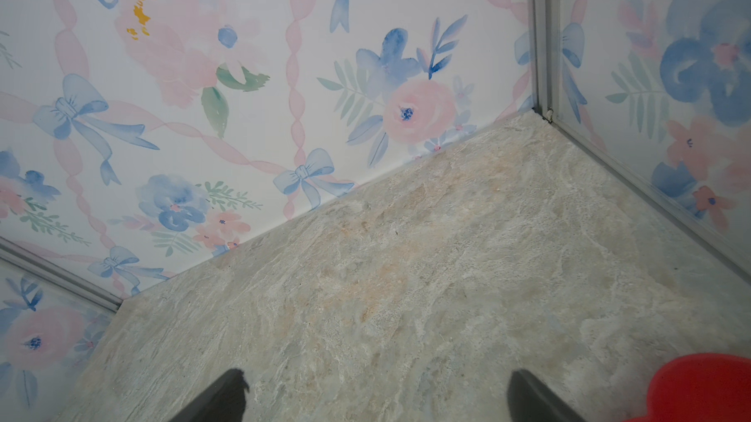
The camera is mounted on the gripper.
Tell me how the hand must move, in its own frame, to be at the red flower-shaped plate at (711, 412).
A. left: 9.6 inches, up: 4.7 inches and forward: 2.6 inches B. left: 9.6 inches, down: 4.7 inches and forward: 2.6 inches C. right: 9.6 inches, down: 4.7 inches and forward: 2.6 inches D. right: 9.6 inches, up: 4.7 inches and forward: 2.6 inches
C. right: 9.6 inches, down: 4.7 inches and forward: 2.6 inches
